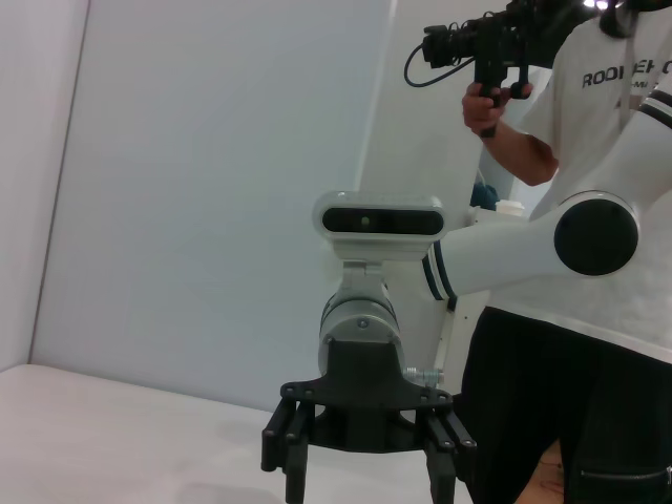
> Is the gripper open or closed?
The black gripper looks open, with its fingers spread apart.
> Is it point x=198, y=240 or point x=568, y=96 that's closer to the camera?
point x=198, y=240
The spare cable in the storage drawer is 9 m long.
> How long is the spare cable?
9 m
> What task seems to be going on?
Someone is holding up a black handheld device beside a robot arm, but the exact task isn't clear.
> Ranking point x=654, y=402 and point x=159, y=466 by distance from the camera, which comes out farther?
point x=654, y=402
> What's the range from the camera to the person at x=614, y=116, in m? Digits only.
1.008
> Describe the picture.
A white robot arm with a black gripper and a camera-like unit is in front of pale panels, while a person in a light printed shirt holds up a black device beside it.
